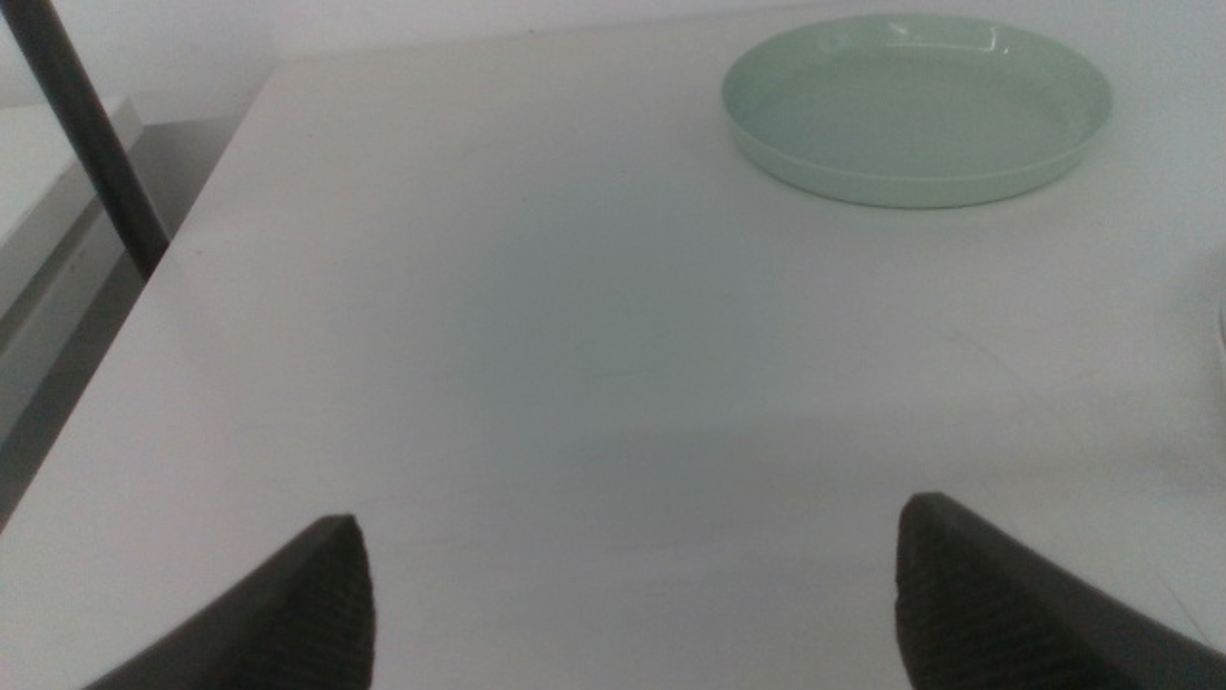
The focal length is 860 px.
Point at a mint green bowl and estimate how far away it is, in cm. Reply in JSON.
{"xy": [905, 112], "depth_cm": 45.0}
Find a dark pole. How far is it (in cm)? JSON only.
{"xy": [100, 161], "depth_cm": 39.2}
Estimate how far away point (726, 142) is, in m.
0.446
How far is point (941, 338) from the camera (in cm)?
31.6
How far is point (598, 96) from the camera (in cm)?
50.3
